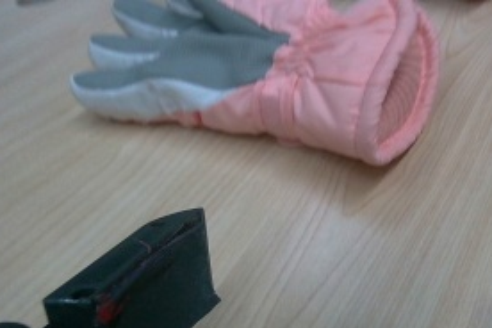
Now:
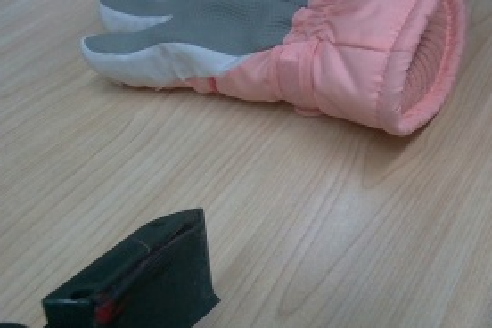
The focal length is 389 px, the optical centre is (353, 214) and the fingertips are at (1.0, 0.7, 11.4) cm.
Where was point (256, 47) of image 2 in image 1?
[239, 82]
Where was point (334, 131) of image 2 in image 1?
[315, 161]
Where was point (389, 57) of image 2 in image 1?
[365, 91]
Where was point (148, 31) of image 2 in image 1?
[136, 67]
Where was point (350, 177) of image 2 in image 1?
[331, 206]
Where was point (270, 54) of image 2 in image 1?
[252, 88]
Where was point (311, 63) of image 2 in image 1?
[291, 97]
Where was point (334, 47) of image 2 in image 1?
[312, 82]
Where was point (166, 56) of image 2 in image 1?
[153, 91]
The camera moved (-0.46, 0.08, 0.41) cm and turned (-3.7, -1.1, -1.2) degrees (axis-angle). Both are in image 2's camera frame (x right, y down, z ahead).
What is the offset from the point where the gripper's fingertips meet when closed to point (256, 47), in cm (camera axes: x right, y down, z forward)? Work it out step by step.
Same point in image 1: (239, 82)
Lens distortion: small
With the camera's turn undone = (239, 82) rotated by (3.7, 1.1, 1.2) degrees = (247, 52)
Disparity in x = 247 - 256 = -9 px, too small to triangulate
Estimated depth ≈ 17.5 cm
Right of the camera = (x - centre x) × depth / focal length = (256 - 353) × 17.5 / 389 = -4.4 cm
Down from the camera = (y - centre y) × depth / focal length = (47 - 214) × 17.5 / 389 = -7.5 cm
Offset = (right, down, depth) - fingertips = (-4.4, -7.5, 17.5) - (1.0, 0.7, 11.4) = (-5.4, -8.2, 6.1) cm
Would closing now pinch that exact spot? no
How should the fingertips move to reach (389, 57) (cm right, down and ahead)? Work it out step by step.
Same point in image 1: (365, 91)
Lens distortion: small
With the camera's turn undone = (365, 91) rotated by (3.7, 1.1, 1.2) degrees = (376, 63)
Disparity in x = 376 - 389 = -13 px
Pixels from centre = 376 - 353 = 23 px
Depth = (focal length × move right - pixels from centre × move ahead) / disparity = (389 × (-0.46) - 23 × 0.41) / (-13) = (-178.94 - 9.43) / (-13) = -188.37 / (-13) = 14.5 cm
Right of the camera = (x - centre x) × depth / focal length = (389 - 353) × 14.5 / 389 = 1.3 cm
Down from the camera = (y - centre y) × depth / focal length = (57 - 214) × 14.5 / 389 = -5.9 cm
Offset = (right, down, depth) - fingertips = (1.3, -5.9, 14.5) - (1.0, 0.7, 11.4) = (0.3, -6.6, 3.1) cm
Would closing now pinch that exact spot? no
